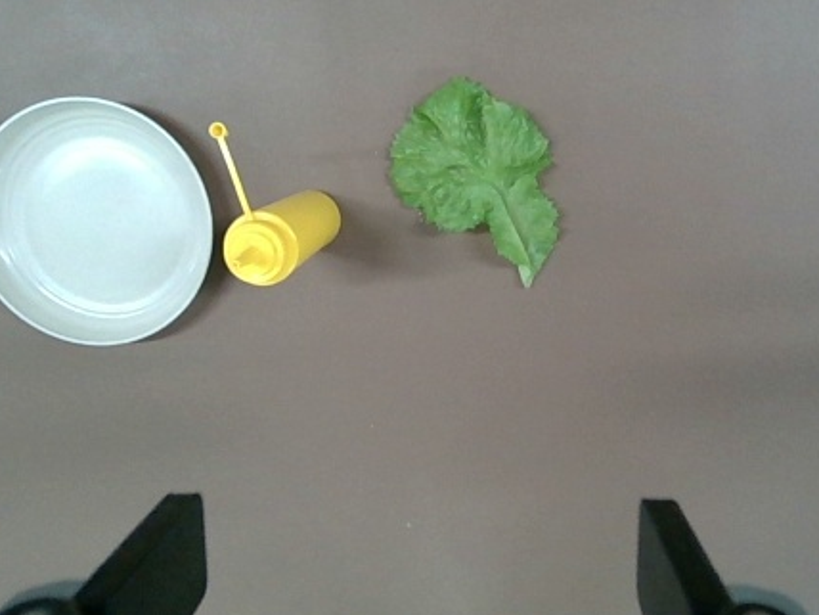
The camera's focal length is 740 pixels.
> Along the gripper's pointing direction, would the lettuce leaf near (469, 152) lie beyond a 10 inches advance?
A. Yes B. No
A. Yes
